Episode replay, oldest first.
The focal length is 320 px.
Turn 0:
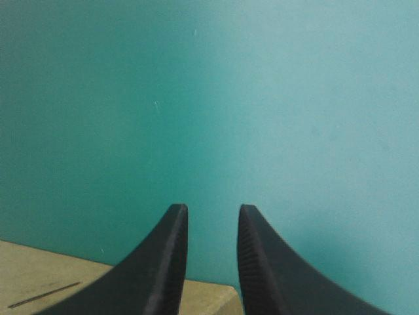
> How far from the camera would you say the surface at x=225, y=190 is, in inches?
12.1 inches
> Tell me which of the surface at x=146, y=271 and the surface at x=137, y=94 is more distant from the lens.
the surface at x=137, y=94
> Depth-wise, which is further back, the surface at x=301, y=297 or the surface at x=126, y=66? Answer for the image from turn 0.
the surface at x=126, y=66
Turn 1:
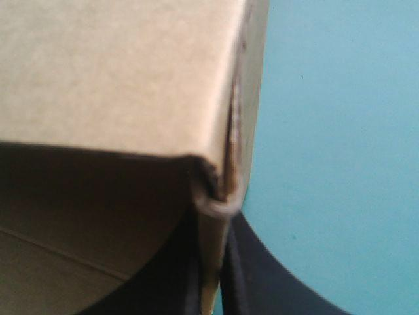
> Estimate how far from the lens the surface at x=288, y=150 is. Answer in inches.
10.6 inches
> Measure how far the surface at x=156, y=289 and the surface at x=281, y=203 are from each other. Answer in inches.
7.3 inches
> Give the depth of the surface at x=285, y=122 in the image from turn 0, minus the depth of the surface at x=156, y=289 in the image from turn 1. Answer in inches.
9.5 inches
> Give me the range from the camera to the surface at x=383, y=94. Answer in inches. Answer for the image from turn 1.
12.1 inches
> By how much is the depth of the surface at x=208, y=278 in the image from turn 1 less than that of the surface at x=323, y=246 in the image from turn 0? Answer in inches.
6.1 inches
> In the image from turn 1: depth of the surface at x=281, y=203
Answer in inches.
9.5 inches
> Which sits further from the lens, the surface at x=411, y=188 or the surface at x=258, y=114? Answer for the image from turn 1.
the surface at x=258, y=114
